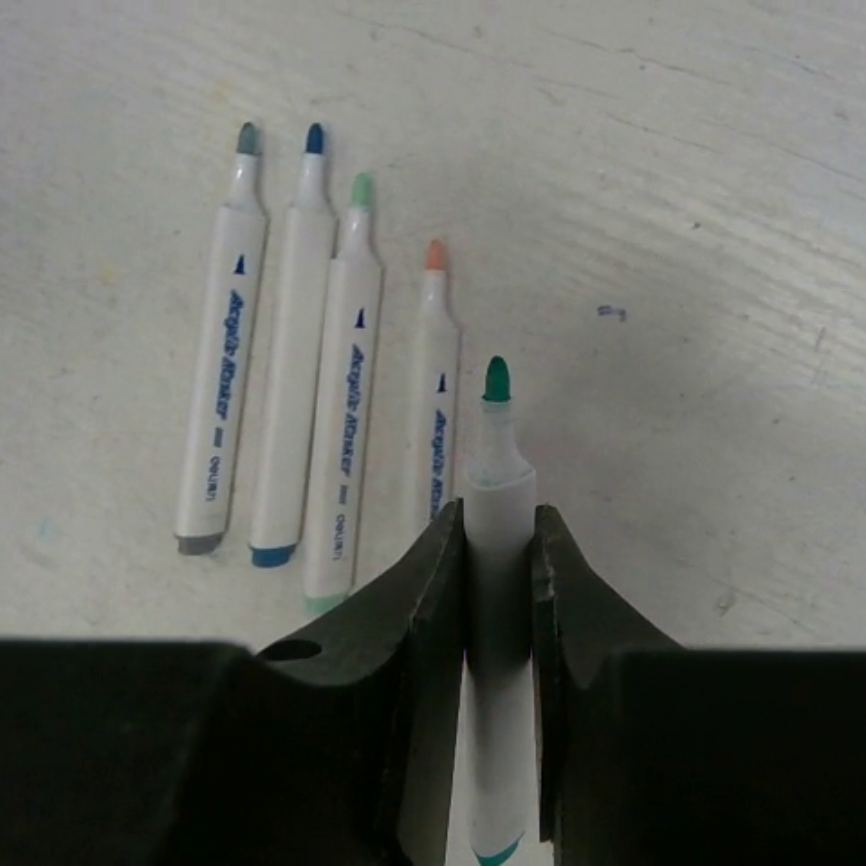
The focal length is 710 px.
Q: What would a ruler say the white pen @ column 240, row 221 is, lengthwise?
A. 11 centimetres B. 6 centimetres
A: A. 11 centimetres
Q: What's the actual width across the white pen @ column 240, row 221? No need to be exact.
A: 1 centimetre
Q: How far back from the lens is the green cap @ column 498, row 388?
A. 7 centimetres B. 3 centimetres C. 14 centimetres
A: C. 14 centimetres
